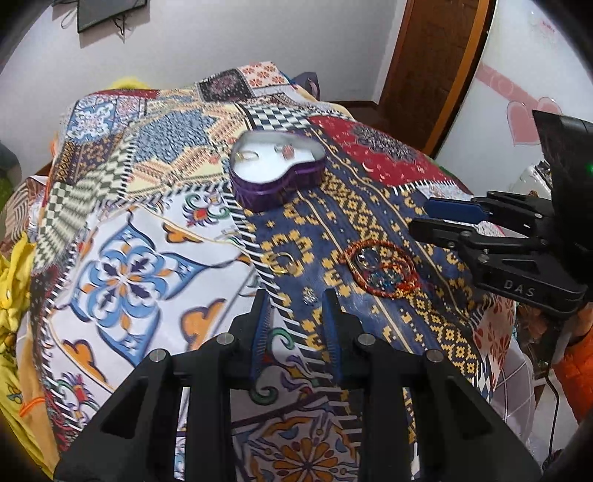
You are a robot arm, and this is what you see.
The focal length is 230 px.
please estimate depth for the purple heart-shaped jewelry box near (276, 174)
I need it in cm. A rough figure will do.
21cm from the camera.

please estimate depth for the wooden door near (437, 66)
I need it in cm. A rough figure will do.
112cm from the camera.

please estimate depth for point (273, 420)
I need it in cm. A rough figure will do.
9cm from the camera.

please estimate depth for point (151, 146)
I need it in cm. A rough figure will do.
24cm from the camera.

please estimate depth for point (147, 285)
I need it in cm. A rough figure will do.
12cm from the camera.

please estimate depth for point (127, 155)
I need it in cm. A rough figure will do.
22cm from the camera.

